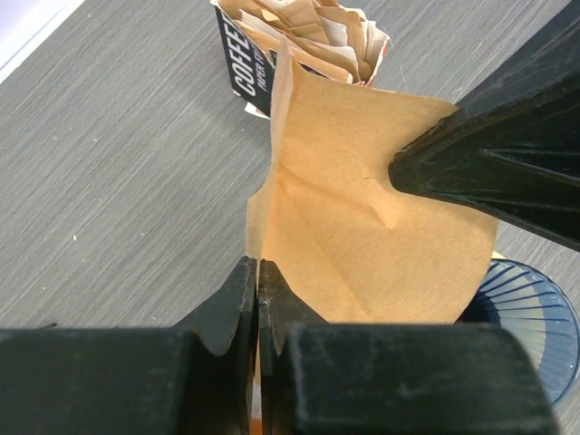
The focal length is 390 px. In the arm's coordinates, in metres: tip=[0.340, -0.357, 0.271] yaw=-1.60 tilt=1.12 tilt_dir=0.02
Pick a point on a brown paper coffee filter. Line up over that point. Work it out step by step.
Brown paper coffee filter: at (379, 251)
Where the gripper would land: (284, 297)
Gap right in the image ≈ 0.047 m
Gap up in the image ≈ 0.005 m
Image right, in the arm's axes = (cos(yaw), sin(yaw)) = (cos(-1.60), sin(-1.60)) = (-0.029, -1.000)
Image up, in the arm's axes = (-sin(yaw), cos(yaw)) = (1.000, -0.029)
Move = gap right × image right + gap up × image up = 0.047 × (-0.029, -1.000) + 0.005 × (1.000, -0.029) = (0.004, -0.047) m
New position = tip + move = (0.340, -0.357) + (0.004, -0.047) = (0.344, -0.404) m
Length of the move = √(0.004² + (-0.047)²) = 0.047 m
Already lined up (within 0.02 m)? 0.047 ≥ 0.02, so no
